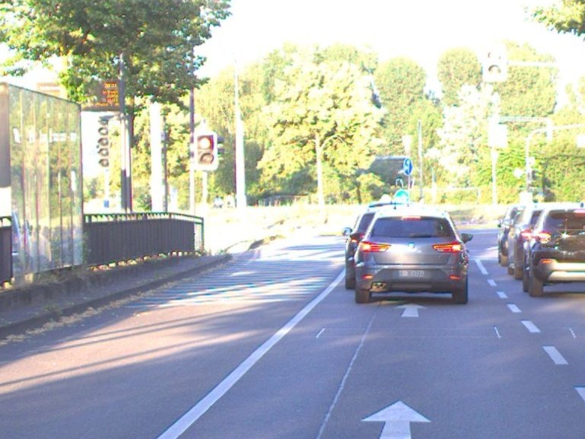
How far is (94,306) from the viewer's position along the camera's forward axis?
116 feet

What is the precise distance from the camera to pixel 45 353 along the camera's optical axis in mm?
26538

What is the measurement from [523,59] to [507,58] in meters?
0.44

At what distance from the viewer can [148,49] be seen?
145ft

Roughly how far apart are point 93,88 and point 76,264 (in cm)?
552

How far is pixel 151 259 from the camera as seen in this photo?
47901mm

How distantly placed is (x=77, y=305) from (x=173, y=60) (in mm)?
18064

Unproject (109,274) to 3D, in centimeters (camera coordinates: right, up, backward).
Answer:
(-288, -85, -4127)

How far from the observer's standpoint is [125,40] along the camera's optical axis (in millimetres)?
50903

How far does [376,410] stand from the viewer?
768 inches

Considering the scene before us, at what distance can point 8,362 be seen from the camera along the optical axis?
992 inches

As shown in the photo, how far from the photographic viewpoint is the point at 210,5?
43273mm

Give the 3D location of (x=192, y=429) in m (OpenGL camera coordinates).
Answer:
(-0.68, -1.42, -17.78)

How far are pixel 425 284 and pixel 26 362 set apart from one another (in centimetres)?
1459

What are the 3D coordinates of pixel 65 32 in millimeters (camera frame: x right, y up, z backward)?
(-3664, 3006, -42417)

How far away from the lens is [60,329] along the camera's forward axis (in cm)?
3121
